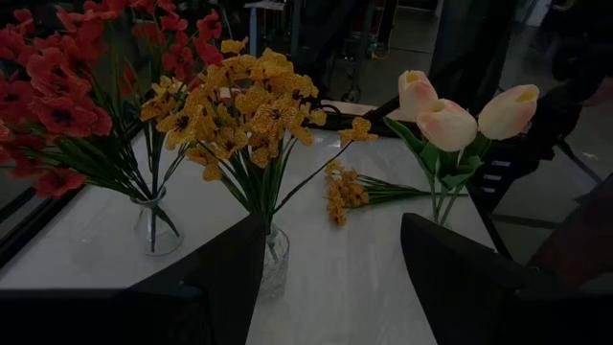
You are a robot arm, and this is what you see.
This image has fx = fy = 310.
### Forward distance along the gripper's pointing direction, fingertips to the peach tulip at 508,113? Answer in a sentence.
Depth-wise, along the approach, the peach tulip at 508,113 lies in front of the fingers by 12.7cm.

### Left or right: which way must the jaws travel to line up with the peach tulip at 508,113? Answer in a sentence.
Compared with the jaws, the peach tulip at 508,113 is off to the right.

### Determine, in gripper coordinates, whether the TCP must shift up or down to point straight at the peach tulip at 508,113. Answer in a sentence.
For pointing at the peach tulip at 508,113, the required vertical shift in gripper coordinates is up.

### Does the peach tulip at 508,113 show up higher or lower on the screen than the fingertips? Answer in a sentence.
The peach tulip at 508,113 is higher in the 2D image.

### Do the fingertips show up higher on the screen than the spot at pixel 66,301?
Yes.

